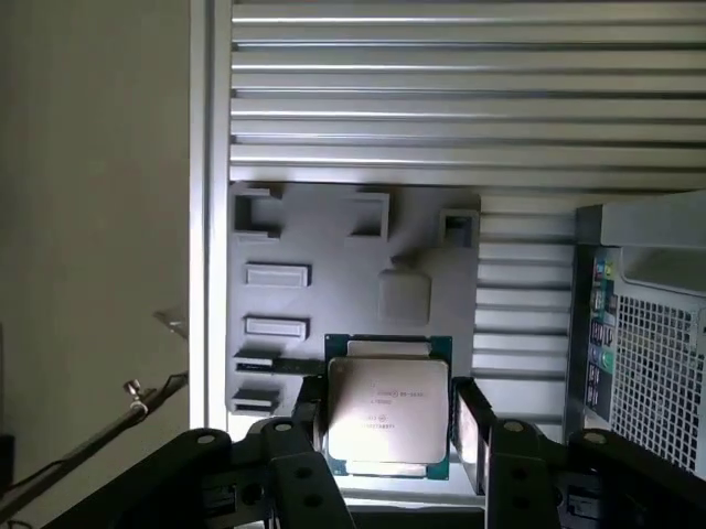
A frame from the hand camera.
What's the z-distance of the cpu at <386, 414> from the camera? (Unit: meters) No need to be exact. 0.14
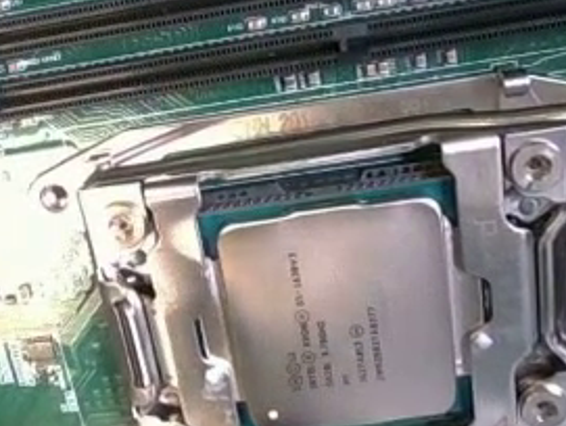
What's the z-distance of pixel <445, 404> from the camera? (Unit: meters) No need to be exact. 0.15
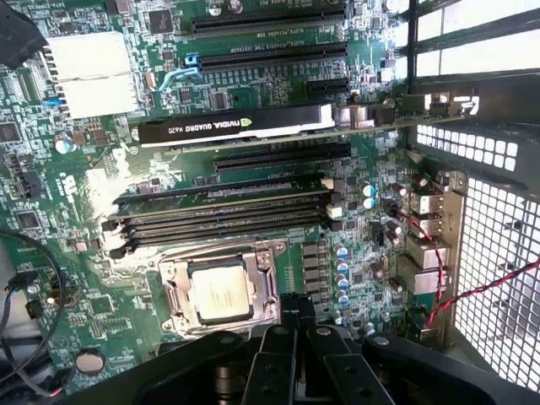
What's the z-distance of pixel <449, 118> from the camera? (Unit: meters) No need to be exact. 0.15
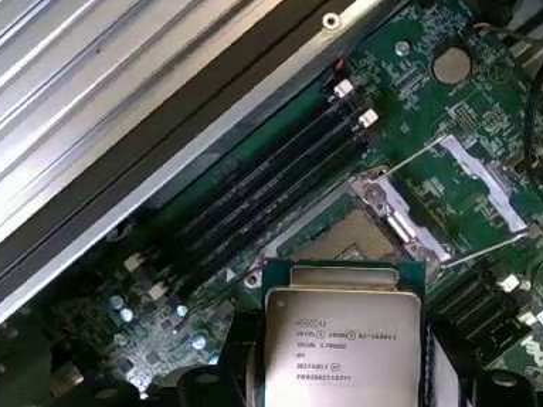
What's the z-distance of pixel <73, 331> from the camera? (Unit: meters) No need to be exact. 0.33
